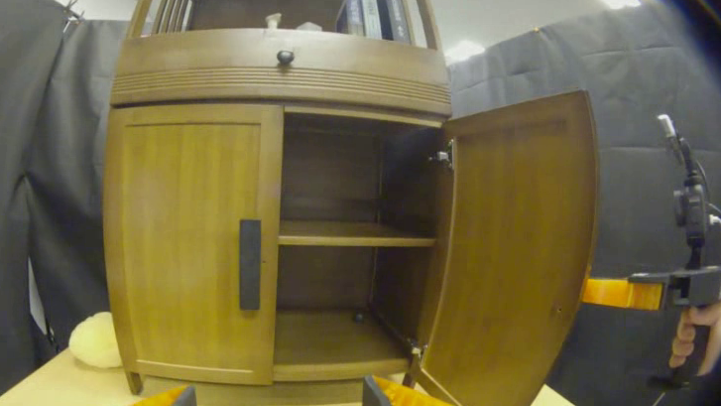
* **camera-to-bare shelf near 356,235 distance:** 0.537 meters
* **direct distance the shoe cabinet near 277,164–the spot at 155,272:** 0.272 meters
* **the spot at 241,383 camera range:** 0.446 meters
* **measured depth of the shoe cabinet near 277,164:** 0.455 meters
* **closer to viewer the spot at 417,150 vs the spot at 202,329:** the spot at 202,329
